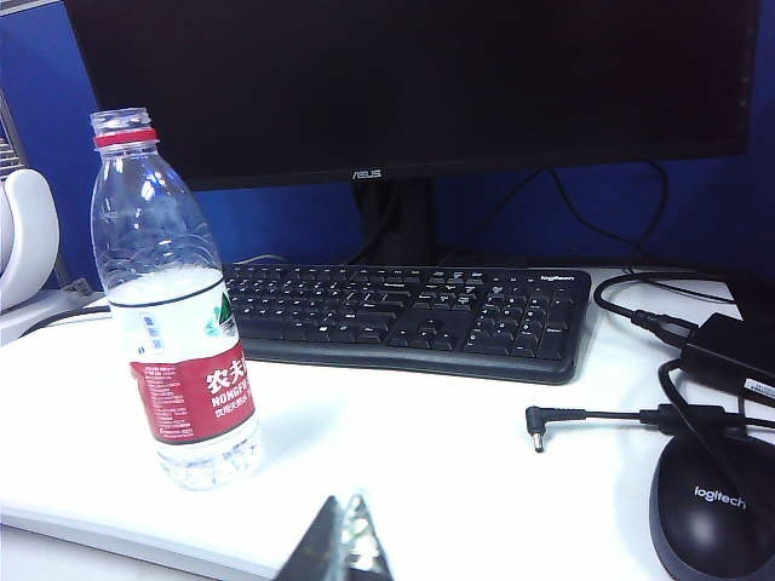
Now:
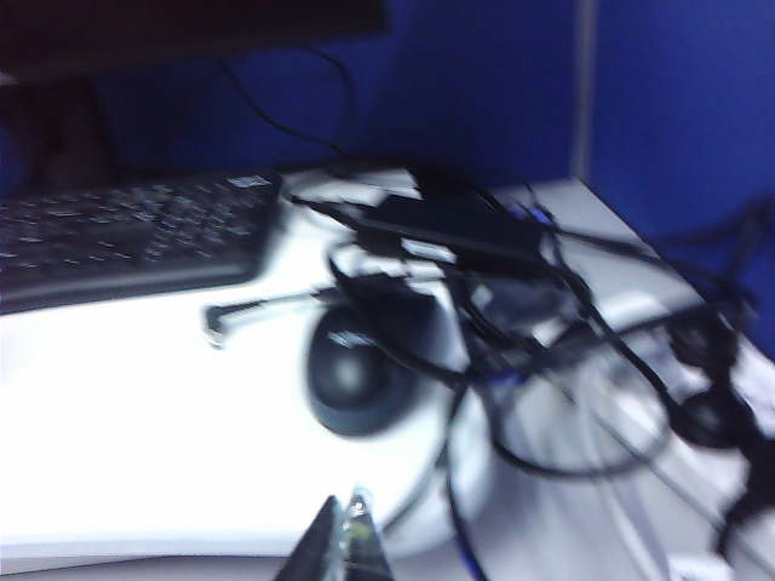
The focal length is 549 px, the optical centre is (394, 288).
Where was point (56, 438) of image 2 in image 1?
[397, 501]
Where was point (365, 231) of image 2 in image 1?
[693, 355]
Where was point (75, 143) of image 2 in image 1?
[410, 226]
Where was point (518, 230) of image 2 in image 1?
out of view
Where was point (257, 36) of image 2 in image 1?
[599, 148]
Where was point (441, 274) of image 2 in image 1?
out of view
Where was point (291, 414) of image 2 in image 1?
[622, 548]
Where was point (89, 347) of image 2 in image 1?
[416, 416]
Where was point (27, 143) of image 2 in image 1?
[372, 222]
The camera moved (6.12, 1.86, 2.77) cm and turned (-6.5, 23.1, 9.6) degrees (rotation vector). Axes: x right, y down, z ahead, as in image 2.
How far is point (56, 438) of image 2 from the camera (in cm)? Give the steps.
In image 1: (397, 501)
Lens distortion: small
Corrected for the turn = (397, 501) rotated by (6.5, -23.1, -9.6) degrees = (202, 459)
Disparity in x = 202 - 56 = 146 px
Pixels from centre = 202 - 394 = -192 px
Depth = (focal length * move right - pixels from centre * move ahead) / disparity = (549 * 6.12 - (-192) * 2.77) / 146 = (3359.88 - (-531.84)) / 146 = 3891.72 / 146 = 26.7 cm
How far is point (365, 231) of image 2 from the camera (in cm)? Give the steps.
In image 1: (693, 355)
Lens distortion: small
Corrected for the turn = (693, 355) rotated by (6.5, -23.1, -9.6) degrees = (448, 260)
Disparity in x = 448 - 365 = 83 px
Pixels from centre = 448 - 394 = 54 px
Depth = (focal length * move right - pixels from centre * move ahead) / disparity = (549 * 6.12 - 54 * 2.77) / 83 = (3359.88 - 149.58) / 83 = 3210.3 / 83 = 38.7 cm
